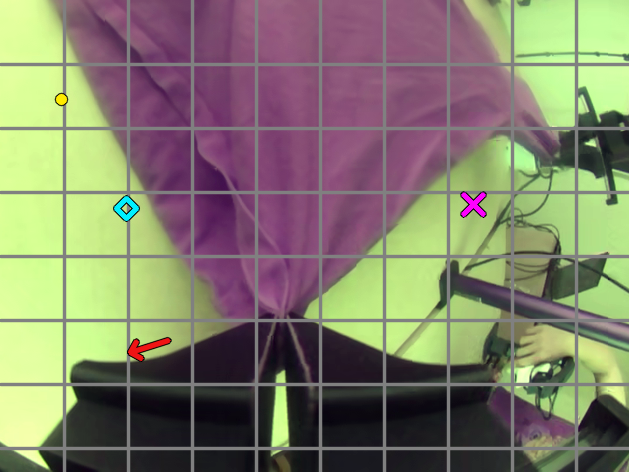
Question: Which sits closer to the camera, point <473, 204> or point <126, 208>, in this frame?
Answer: point <126, 208>

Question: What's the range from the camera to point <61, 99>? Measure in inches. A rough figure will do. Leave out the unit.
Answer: 4

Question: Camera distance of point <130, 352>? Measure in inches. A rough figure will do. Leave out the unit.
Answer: 6

